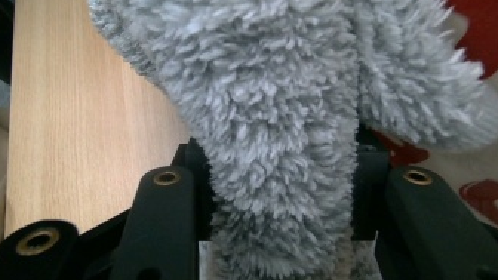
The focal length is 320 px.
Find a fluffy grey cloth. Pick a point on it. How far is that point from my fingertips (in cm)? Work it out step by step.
Where the fingertips would meet: pixel (272, 128), depth ≈ 11.2 cm
Fluffy grey cloth: pixel (276, 24), depth ≈ 6.1 cm
Ahead = object depth − fingertip depth = 6.1 − 11.2 = -5.1 cm
Right of the fingertips ≈ -0.3 cm
Down from the fingertips ≈ -2.3 cm
Distance = √(ahead² + right² + down²) = √((-5.1)² + (-0.3)² + (-2.3)²) = 5.6 cm
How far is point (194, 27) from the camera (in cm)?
6.3
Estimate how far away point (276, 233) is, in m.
0.07
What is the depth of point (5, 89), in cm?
104.3
